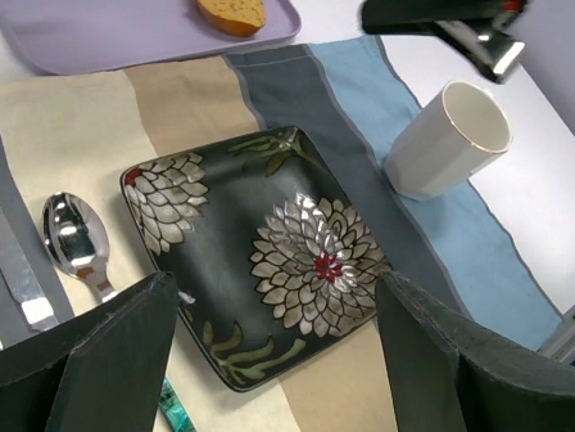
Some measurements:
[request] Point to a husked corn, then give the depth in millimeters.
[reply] I can't spot any husked corn.
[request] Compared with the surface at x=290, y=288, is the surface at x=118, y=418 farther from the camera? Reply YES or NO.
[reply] NO
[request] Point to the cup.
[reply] x=444, y=147
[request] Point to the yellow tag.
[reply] The camera can't see the yellow tag from here.
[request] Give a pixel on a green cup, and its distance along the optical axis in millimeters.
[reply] There isn't a green cup in this view.
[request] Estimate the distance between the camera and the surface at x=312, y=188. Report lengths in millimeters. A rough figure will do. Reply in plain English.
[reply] Its depth is about 467 mm.
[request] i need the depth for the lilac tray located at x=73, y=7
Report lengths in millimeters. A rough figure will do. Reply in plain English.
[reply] It's about 462 mm away.
